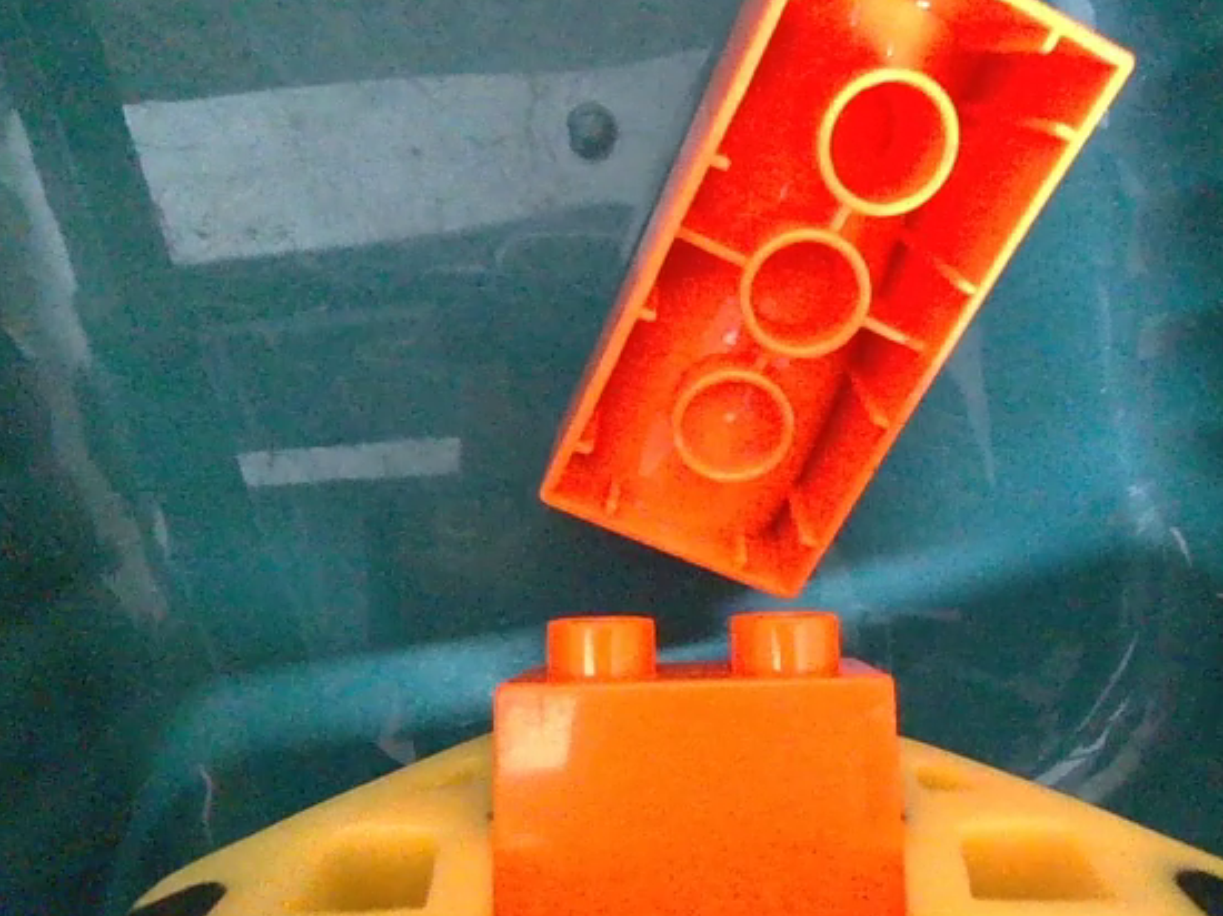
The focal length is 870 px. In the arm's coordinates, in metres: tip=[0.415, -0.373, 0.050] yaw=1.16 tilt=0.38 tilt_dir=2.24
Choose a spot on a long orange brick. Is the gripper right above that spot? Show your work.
Long orange brick: at (830, 265)
Spot straight below the gripper: (698, 782)
Gap right in the picture ≈ 0.012 m
Gap up in the picture ≈ 0.054 m
Picture right, in the arm's axes = (cos(yaw), sin(yaw)) = (cos(1.16), sin(1.16)) = (0.399, 0.917)
Picture up, in the arm's axes = (-sin(yaw), cos(yaw)) = (-0.917, 0.399)
Move = gap right × picture right + gap up × picture up = 0.012 × (0.399, 0.917) + 0.054 × (-0.917, 0.399) = (-0.045, 0.033) m
Target = tip + move = (0.415, -0.373) + (-0.045, 0.033) = (0.370, -0.340) m
Length of the move = √((-0.045)² + 0.033²) = 0.056 m
Lined up (within 0.02 m)? 0.056 ≥ 0.02, so no
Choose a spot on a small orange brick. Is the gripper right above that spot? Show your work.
Small orange brick: at (690, 797)
Spot straight below the gripper: (698, 782)
Gap right in the picture ≈ -0.006 m
Gap up in the picture ≈ 0.014 m
Picture right, in the arm's axes = (cos(yaw), sin(yaw)) = (cos(1.16), sin(1.16)) = (0.399, 0.917)
Picture up, in the arm's axes = (-sin(yaw), cos(yaw)) = (-0.917, 0.399)
Move = gap right × picture right + gap up × picture up = -0.006 × (0.399, 0.917) + 0.014 × (-0.917, 0.399) = (-0.015, 0.000) m
Target = tip + move = (0.415, -0.373) + (-0.015, 0.000) = (0.400, -0.373) m
Length of the move = √((-0.015)² + 0.000²) = 0.015 m
Lined up (within 0.02 m)? 0.015 < 0.02, so yes
